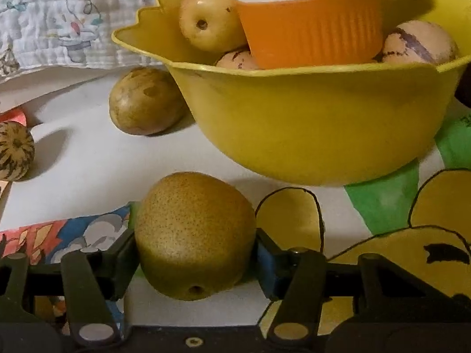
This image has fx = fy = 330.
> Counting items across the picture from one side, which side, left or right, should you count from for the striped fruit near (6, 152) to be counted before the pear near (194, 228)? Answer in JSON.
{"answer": "left"}
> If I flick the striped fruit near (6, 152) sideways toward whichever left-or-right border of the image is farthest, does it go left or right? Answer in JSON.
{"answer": "right"}
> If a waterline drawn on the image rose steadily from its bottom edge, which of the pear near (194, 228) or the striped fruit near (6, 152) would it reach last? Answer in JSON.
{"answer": "the striped fruit"}
